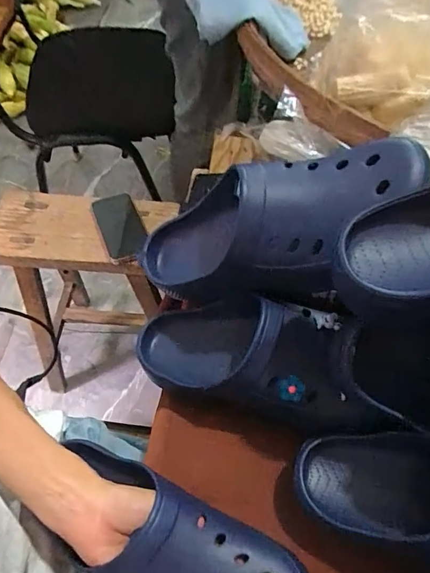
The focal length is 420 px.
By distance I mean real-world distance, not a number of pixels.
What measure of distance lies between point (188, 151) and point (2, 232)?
0.587 metres

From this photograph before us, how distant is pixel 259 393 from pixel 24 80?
2.206m

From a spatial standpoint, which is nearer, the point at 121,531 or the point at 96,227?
the point at 121,531

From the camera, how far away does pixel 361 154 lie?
377mm

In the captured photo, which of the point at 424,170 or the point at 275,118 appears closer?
the point at 424,170

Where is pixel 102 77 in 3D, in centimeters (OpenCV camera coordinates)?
(-37.1, -69.0, 150.3)

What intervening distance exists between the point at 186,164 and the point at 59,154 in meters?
0.808

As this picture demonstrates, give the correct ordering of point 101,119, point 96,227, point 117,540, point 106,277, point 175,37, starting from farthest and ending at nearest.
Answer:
point 101,119, point 106,277, point 175,37, point 96,227, point 117,540

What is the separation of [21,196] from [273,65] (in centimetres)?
54.4

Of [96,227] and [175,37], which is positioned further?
[175,37]

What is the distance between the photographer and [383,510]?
360 mm

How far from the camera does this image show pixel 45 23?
2.286 metres

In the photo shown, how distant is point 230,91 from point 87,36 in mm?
744

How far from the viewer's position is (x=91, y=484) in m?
0.334

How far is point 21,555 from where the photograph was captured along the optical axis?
0.322 m

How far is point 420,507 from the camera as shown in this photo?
1.144ft

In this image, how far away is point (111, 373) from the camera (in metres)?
1.183

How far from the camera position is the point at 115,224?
2.667 feet

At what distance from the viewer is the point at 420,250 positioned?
0.306 m

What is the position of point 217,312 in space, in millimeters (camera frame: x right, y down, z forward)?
(4, 31, 476)

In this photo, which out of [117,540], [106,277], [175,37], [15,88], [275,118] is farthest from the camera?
[15,88]

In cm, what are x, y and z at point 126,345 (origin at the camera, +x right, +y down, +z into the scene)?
(-25.9, 17.8, 124.1)

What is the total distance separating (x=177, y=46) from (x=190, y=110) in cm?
14.2
